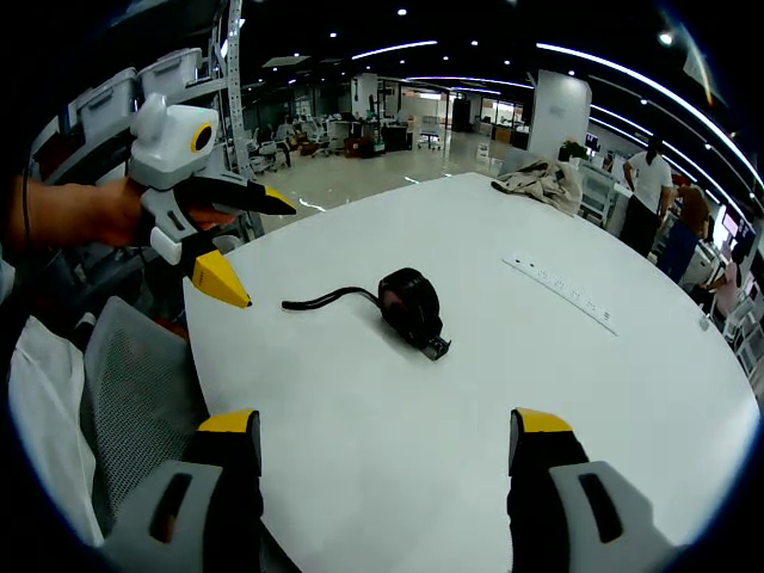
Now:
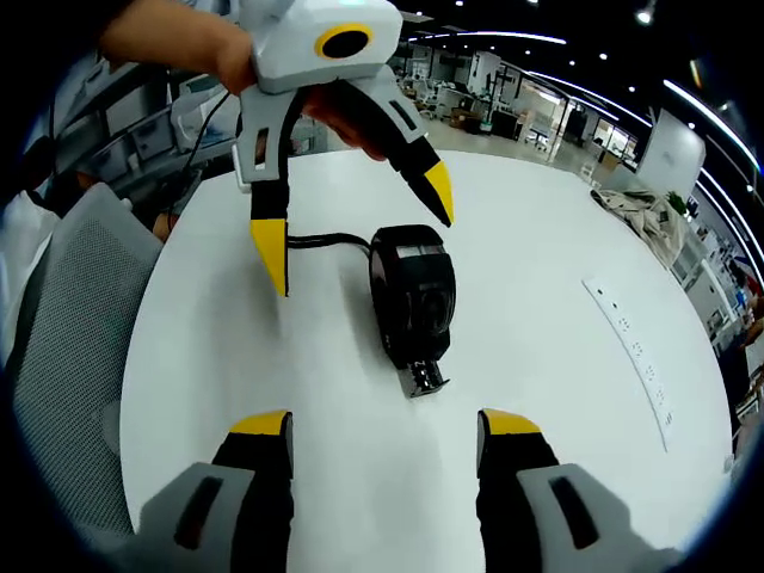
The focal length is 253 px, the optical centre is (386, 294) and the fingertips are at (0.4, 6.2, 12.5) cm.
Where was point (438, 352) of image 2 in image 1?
[439, 330]
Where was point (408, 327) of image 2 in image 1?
[423, 320]
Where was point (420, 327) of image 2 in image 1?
[428, 318]
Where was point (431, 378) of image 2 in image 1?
[441, 344]
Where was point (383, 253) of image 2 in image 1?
[394, 289]
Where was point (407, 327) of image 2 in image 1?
[422, 321]
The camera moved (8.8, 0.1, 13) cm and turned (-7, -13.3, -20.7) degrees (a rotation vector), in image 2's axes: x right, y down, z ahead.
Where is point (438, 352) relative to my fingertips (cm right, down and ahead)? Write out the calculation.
Same point in image 1: (439, 330)
Lens distortion: small
Corrected for the turn = (439, 330) rotated by (7, 13.3, 20.7) degrees = (490, 329)
Shift in x = 490 - 438 = 52 px
Pixels from centre = 490 - 386 = 104 px
Depth = (focal length · move right - pixels from centre · move ahead) / shift = (253 · 8.8 - 104 · 13) / 52 = (2226.4 - 1352) / 52 = 874.4 / 52 = 16.8 cm
Right of the camera ≈ 3.6 cm
Down from the camera ≈ 4.0 cm
From the fingertips = (right, down, depth) - fingertips = (3.6, 4.0, 16.8) - (0.4, 6.2, 12.5) = (3.2, -2.2, 4.3) cm
Between the fingers? no
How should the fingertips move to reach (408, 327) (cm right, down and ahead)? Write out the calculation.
Same point in image 1: (423, 320)
Lens distortion: small
Corrected for the turn = (423, 320) rotated by (7, 13.3, 20.7) degrees = (478, 313)
Shift in x = 478 - 408 = 70 px
Pixels from centre = 478 - 386 = 92 px
Depth = (focal length · move right - pixels from centre · move ahead) / shift = (253 · 8.8 - 92 · 13) / 70 = (2226.4 - 1196) / 70 = 1030.4 / 70 = 14.7 cm
Right of the camera = (x - centre x) · depth / focal length = (408 - 386) · 14.7 / 253 = 1.3 cm
Down from the camera = (y - centre y) · depth / focal length = (327 - 294) · 14.7 / 253 = 1.9 cm
From the fingertips = (right, down, depth) - fingertips = (1.3, 1.9, 14.7) - (0.4, 6.2, 12.5) = (0.9, -4.3, 2.2) cm
Between the fingers? no
